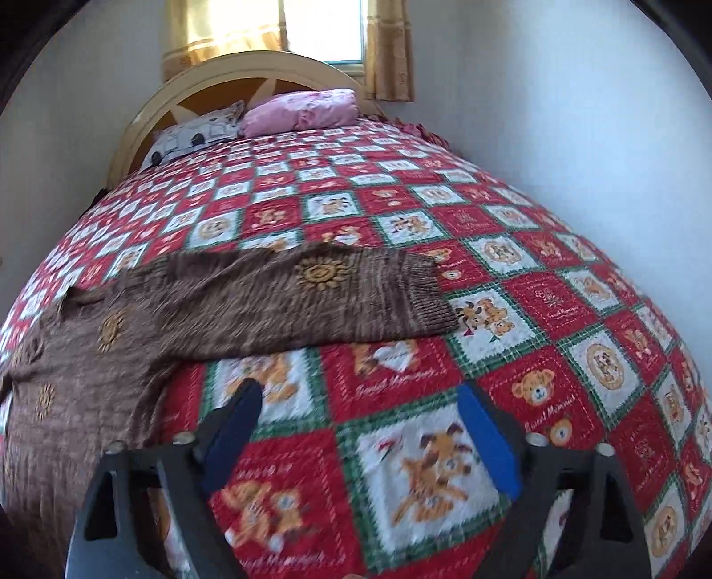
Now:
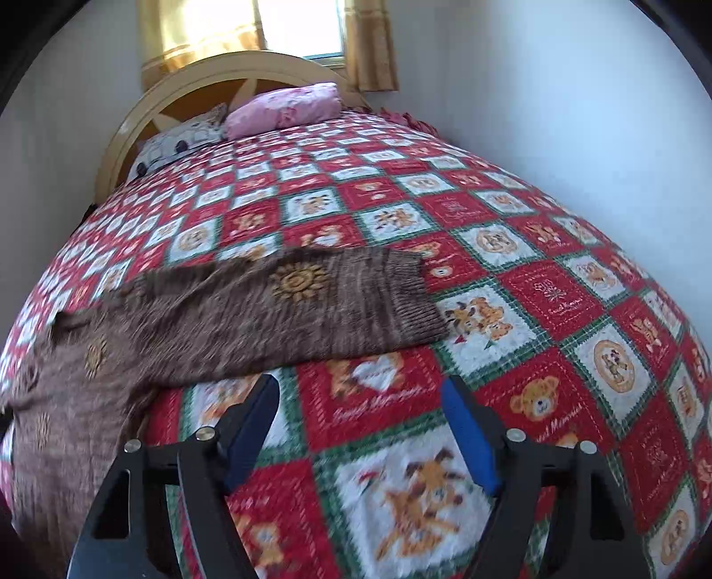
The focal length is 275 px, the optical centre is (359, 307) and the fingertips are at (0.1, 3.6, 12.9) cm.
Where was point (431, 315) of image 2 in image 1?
[443, 309]
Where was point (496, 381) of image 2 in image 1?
[499, 369]
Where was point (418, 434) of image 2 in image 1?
[431, 409]
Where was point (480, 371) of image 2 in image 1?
[486, 360]
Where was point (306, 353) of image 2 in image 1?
[331, 335]
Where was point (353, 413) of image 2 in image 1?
[374, 389]
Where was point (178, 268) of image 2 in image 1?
[200, 253]
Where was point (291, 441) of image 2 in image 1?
[315, 412]
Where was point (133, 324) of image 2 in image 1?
[153, 301]
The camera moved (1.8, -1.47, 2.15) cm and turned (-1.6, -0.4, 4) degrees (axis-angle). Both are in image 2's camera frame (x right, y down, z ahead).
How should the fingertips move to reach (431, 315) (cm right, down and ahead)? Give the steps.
In image 1: (443, 309)
Lens distortion: small
Without the rotation = (443, 309) rotated by (1.6, 0.4, -4) degrees = (445, 295)
Shift in y = 295 − 315 = -20 px
Pixels from centre = 295 − 307 = -12 px
Depth = (focal length × move down − pixels from centre × move ahead) / shift = (275 × (-1.47) − (-12) × 2.15) / (-20) = (-404.25 − (-25.8)) / (-20) = -378.45 / (-20) = 18.9 cm
Right of the camera = (x − centre x) × depth / focal length = (431 − 359) × 18.9 / 275 = 4.9 cm
Down from the camera = (y − centre y) × depth / focal length = (315 − 307) × 18.9 / 275 = 0.5 cm
From the fingertips = (right, down, depth) − fingertips = (4.9, 0.5, 18.9) − (0.1, 3.6, 12.9) = (4.8, -3.1, 6.0) cm
Between the fingers? no
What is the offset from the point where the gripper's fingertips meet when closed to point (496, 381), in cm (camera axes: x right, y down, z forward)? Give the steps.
In image 1: (499, 369)
Lens distortion: large, but it has little effect on this depth
Without the rotation = (499, 369) rotated by (1.6, 0.4, -4) degrees = (504, 351)
Shift in y = 351 − 381 = -30 px
Pixels from centre = 351 − 307 = 44 px
Depth = (focal length × move down − pixels from centre × move ahead) / shift = (275 × (-1.47) − 44 × 2.15) / (-30) = (-404.25 − 94.6) / (-30) = -498.85 / (-30) = 16.6 cm
Right of the camera ≈ 9.3 cm
Down from the camera ≈ 5.1 cm
From the fingertips = (right, down, depth) − fingertips = (9.3, 5.1, 16.6) − (0.1, 3.6, 12.9) = (9.2, 1.5, 3.7) cm
Between the fingers? no
